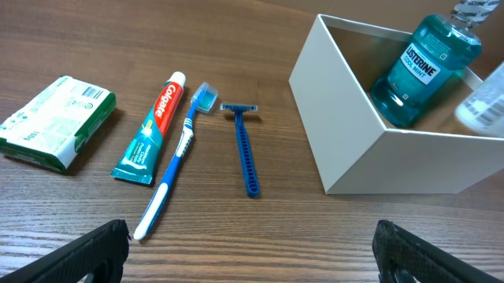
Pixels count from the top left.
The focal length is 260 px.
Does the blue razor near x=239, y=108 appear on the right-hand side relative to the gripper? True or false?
False
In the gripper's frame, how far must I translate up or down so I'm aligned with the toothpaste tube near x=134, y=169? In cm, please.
down: 4.7
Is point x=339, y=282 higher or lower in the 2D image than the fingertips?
Lower
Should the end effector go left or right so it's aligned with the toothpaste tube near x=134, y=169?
left
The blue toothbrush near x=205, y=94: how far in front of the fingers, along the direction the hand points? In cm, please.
22.2
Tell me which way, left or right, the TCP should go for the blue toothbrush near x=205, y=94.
left
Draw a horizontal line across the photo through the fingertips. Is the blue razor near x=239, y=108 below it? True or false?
False
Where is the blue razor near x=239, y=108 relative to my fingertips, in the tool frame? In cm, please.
left: 1.6, down: 2.3 and forward: 21.0
